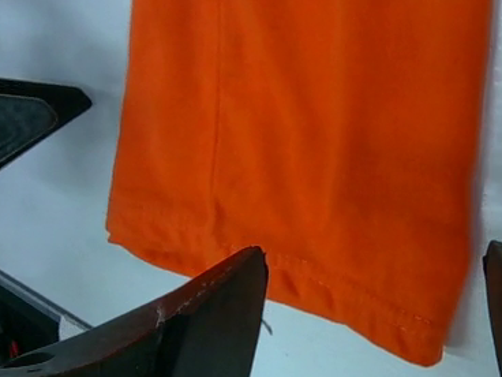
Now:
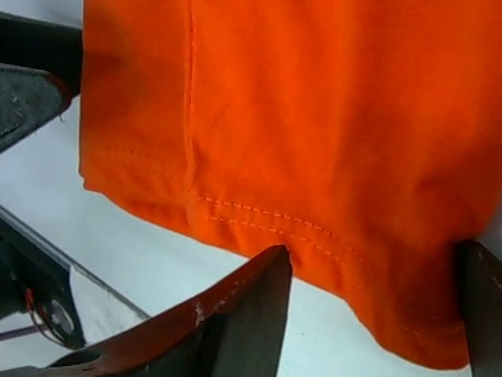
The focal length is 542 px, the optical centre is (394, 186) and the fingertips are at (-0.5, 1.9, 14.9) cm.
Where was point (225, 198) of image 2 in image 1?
[238, 245]
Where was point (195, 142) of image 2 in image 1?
[216, 202]
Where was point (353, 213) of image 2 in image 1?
[343, 249]
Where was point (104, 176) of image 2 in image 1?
[128, 231]
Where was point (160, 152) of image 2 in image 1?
[179, 210]
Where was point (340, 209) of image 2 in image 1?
[331, 247]
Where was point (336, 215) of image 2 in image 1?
[327, 251]
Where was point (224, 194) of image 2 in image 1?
[237, 241]
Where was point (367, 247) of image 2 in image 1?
[355, 272]
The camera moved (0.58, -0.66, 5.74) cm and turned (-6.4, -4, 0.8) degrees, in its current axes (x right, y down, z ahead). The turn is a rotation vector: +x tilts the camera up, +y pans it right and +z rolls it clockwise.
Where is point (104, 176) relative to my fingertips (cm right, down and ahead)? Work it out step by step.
In image 1: (128, 231)
Lens distortion: small
Without the rotation = (128, 231) rotated by (6.4, 4, -0.8) degrees = (174, 173)
Disparity in x = 174 − 104 = 70 px
Pixels from centre = 174 − 394 = -220 px
Depth = (focal length × move right − pixels from centre × move ahead) ÷ disparity = (542 × 0.58 − (-220) × 5.74) ÷ 70 = (314.36 − (-1262.8)) ÷ 70 = 1577.16 ÷ 70 = 22.5 cm
Right of the camera = (x − centre x) × depth ÷ focal length = (104 − 394) × 22.5 ÷ 542 = -12.0 cm
Down from the camera = (y − centre y) × depth ÷ focal length = (176 − 186) × 22.5 ÷ 542 = -0.4 cm
From the fingertips = (right, down, depth) − fingertips = (-12.0, -0.4, 22.5) − (-0.5, 1.9, 14.9) = (-11.5, -2.3, 7.6) cm
Would the fingertips close on that exact spot? no
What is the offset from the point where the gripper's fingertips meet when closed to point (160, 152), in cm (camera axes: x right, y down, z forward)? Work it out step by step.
In image 1: (179, 210)
Lens distortion: small
Without the rotation = (179, 210) rotated by (6.4, 4, -0.8) degrees = (221, 152)
Disparity in x = 221 − 160 = 61 px
Pixels from centre = 221 − 394 = -173 px
Depth = (focal length × move right − pixels from centre × move ahead) ÷ disparity = (542 × 0.58 − (-173) × 5.74) ÷ 61 = (314.36 − (-993.02)) ÷ 61 = 1307.38 ÷ 61 = 21.4 cm
Right of the camera = (x − centre x) × depth ÷ focal length = (160 − 394) × 21.4 ÷ 542 = -9.2 cm
Down from the camera = (y − centre y) × depth ÷ focal length = (152 − 186) × 21.4 ÷ 542 = -1.3 cm
From the fingertips = (right, down, depth) − fingertips = (-9.2, -1.3, 21.4) − (-0.5, 1.9, 14.9) = (-8.7, -3.2, 6.5) cm
Would the fingertips close on that exact spot? no
